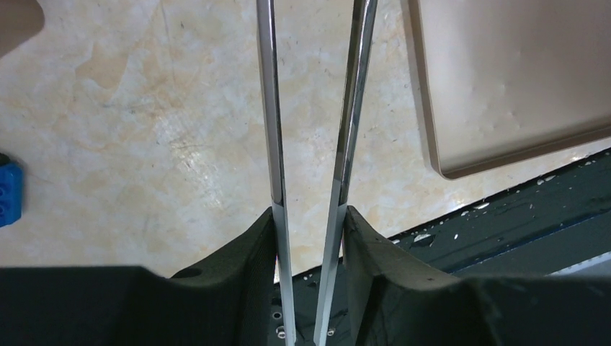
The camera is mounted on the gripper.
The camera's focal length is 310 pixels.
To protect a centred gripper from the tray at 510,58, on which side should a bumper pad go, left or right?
right
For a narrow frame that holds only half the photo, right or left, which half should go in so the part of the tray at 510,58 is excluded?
left
